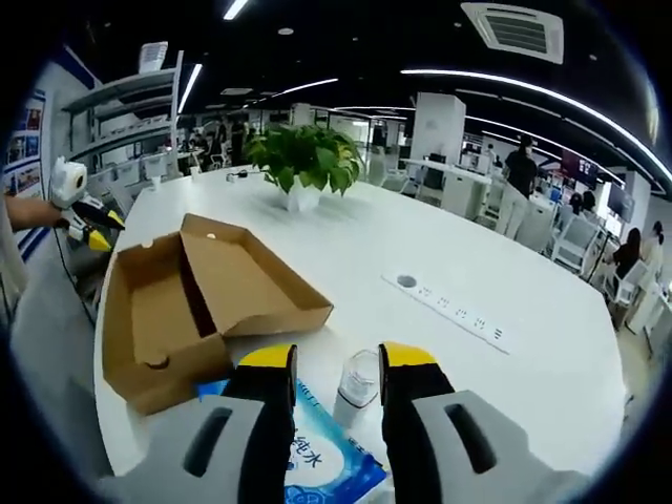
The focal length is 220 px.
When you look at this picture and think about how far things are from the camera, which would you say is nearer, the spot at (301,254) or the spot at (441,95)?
I'd say the spot at (301,254).
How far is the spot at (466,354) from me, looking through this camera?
26.5 centimetres or so.
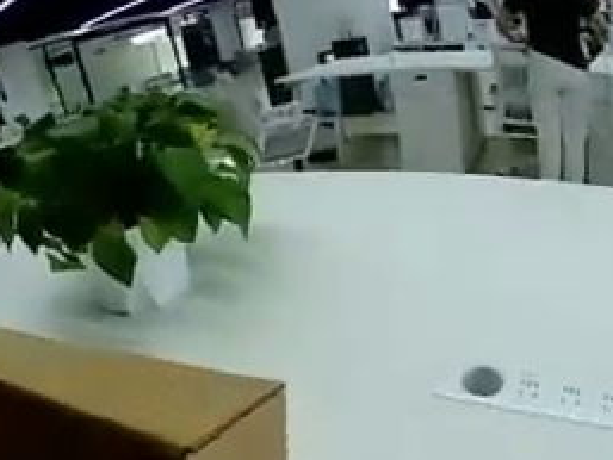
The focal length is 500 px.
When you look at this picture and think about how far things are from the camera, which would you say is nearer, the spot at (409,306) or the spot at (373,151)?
I'd say the spot at (409,306).
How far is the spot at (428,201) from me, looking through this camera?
84.7 centimetres or so.
